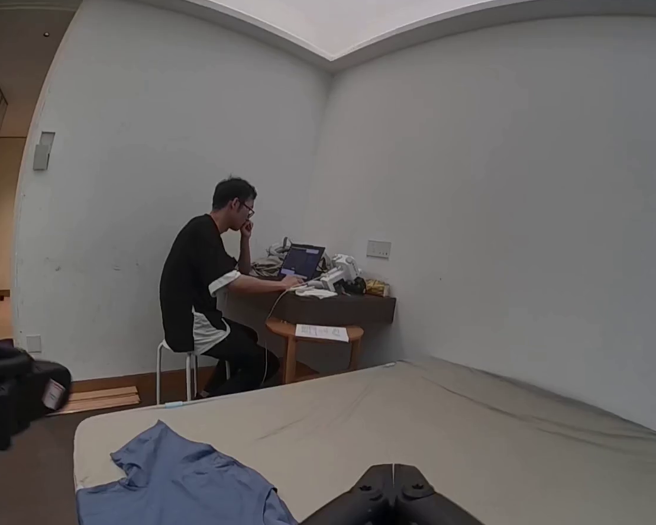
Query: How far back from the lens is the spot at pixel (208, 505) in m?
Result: 0.47 m.
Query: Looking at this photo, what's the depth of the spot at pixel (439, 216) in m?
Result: 1.62 m.
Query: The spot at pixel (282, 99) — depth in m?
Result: 2.25 m.
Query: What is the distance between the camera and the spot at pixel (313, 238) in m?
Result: 2.37 m.
